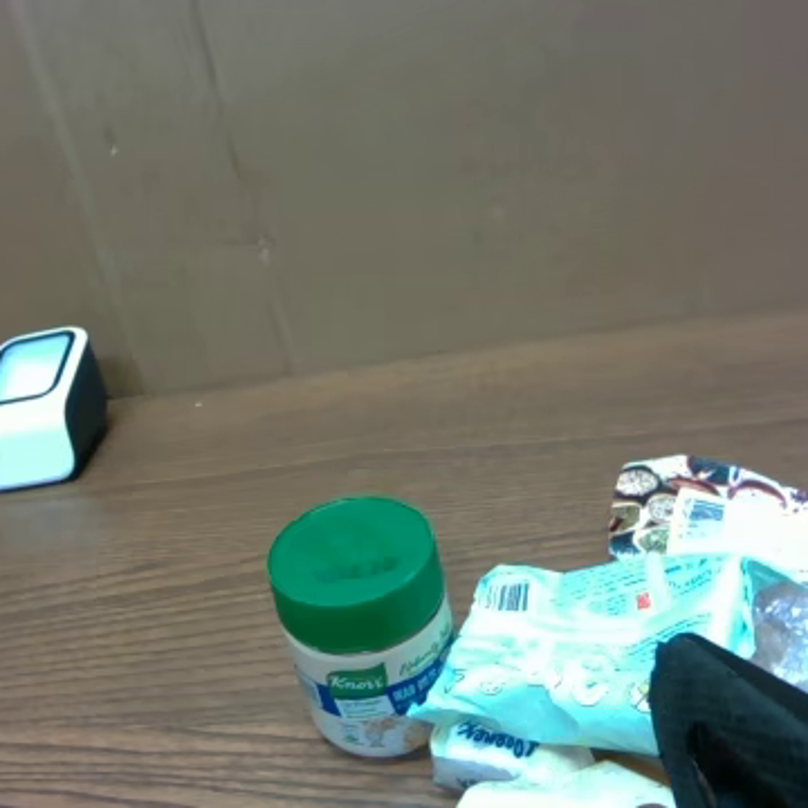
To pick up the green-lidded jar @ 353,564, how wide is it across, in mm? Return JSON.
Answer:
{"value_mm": 61}
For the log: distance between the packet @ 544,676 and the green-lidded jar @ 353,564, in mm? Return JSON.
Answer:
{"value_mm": 75}
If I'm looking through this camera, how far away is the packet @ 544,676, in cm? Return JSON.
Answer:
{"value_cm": 24.1}
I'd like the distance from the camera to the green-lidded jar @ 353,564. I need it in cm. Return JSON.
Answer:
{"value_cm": 27.0}
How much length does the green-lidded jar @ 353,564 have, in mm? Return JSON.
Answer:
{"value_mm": 98}
